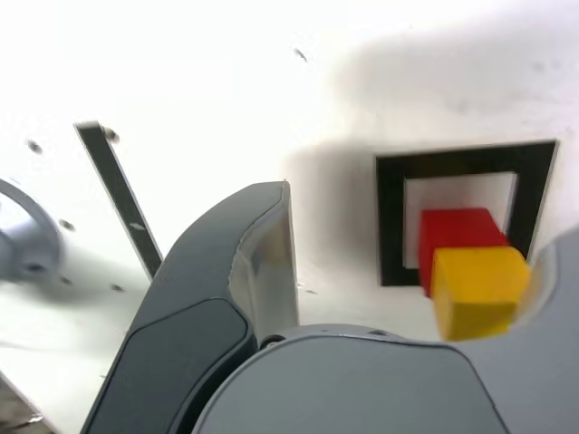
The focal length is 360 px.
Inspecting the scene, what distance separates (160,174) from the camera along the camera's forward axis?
0.242m

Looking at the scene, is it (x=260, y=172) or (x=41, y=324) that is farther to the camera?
(x=41, y=324)

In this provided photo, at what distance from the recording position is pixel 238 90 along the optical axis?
202 mm

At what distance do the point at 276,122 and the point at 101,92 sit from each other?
4.36 inches

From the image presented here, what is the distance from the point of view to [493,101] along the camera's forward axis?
0.185m

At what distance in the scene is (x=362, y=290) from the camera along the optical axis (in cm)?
27.1

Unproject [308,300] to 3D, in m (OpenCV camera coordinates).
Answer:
(0.015, 0.067, 0.286)

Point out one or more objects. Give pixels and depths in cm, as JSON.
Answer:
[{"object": "red cube", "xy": [457, 238], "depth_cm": 19.9}, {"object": "yellow cube", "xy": [477, 289], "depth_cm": 16.7}]

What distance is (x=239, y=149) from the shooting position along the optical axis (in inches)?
8.76

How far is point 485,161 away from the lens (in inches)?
8.01

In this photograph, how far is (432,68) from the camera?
0.181 m

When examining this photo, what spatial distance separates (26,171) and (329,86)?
23.0cm

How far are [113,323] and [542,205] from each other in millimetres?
371

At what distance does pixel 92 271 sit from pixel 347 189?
0.236m

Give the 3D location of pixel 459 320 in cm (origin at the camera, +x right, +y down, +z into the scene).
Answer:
(8.1, 4.9, 16.7)

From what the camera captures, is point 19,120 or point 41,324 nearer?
point 19,120

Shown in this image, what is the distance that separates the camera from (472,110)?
0.620 feet

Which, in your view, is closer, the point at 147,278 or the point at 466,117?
the point at 466,117
